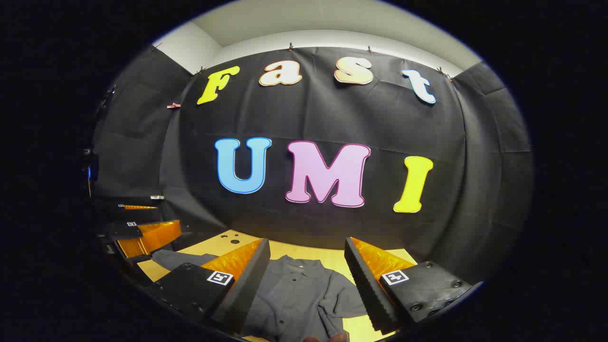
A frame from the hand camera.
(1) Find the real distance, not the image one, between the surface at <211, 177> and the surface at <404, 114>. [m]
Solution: roughly 1.069 metres
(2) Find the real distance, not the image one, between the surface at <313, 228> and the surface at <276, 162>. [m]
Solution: roughly 0.407 metres
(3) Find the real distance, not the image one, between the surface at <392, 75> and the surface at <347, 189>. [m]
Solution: roughly 0.757 metres
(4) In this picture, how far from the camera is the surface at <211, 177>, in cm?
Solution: roughly 72.9 centimetres
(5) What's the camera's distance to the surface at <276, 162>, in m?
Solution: roughly 0.685 metres
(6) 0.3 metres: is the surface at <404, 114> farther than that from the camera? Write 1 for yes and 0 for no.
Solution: 1
